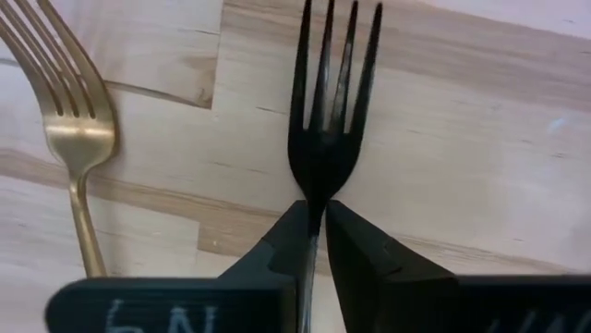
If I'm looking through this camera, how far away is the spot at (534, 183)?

About 10cm.

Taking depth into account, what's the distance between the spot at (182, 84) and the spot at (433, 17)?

About 8cm.

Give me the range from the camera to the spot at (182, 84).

About 10cm.

